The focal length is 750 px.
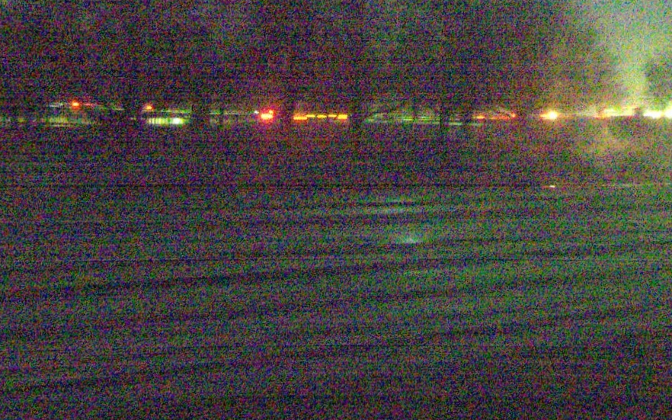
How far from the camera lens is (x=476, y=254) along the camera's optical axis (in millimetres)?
3421

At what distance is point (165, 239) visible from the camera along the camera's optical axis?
2734 mm

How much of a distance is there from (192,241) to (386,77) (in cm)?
3042

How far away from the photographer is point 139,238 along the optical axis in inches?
106

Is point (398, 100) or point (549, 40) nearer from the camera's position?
point (549, 40)

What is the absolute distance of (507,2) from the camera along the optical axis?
107ft

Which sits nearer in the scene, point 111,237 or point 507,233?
point 111,237

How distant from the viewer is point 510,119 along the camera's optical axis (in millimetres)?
44393

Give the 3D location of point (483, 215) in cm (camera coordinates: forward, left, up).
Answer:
(342, -68, -2)

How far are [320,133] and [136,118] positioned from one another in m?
35.8

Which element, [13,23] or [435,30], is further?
[435,30]

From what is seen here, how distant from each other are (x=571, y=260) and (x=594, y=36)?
28.4 meters

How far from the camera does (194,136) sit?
181 ft

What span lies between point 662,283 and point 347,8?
3296 cm

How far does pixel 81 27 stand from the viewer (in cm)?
2424

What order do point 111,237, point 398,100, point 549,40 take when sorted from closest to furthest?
point 111,237, point 549,40, point 398,100

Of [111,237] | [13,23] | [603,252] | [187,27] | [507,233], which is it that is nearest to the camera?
[111,237]

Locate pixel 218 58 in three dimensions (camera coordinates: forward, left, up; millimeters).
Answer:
(23162, 3621, 4530)

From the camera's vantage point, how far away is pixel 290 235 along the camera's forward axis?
2.94 metres

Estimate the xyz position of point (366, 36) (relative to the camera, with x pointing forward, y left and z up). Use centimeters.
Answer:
(3841, -157, 867)

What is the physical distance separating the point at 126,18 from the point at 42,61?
424cm

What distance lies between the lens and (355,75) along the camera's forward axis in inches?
1525

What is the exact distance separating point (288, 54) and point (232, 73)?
2.10 m
